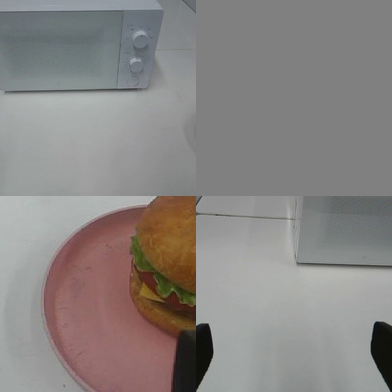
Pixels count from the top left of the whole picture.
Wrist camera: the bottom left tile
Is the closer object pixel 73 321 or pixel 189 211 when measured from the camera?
pixel 189 211

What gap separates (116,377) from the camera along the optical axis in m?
0.375

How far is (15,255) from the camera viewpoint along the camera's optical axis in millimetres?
444

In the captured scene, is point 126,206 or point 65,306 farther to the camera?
point 126,206

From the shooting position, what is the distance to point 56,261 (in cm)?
41.1

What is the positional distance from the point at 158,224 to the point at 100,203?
0.145m

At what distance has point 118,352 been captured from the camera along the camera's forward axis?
0.387 metres

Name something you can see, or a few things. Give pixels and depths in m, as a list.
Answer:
- round dish (95, 311): 0.409 m

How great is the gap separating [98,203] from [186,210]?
157mm

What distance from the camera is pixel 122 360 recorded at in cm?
38.3

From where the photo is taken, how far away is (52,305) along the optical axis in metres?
0.403

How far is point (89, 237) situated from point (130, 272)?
5.9 cm

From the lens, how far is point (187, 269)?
13.40 inches

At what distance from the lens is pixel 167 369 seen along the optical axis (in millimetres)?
380

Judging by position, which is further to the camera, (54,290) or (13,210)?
(13,210)

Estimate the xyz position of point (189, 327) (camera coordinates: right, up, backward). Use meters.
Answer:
(0.069, -0.024, -0.379)

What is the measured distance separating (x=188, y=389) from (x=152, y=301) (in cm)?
26.0

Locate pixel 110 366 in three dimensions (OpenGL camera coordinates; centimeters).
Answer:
(0.9, -5.5, -38.0)
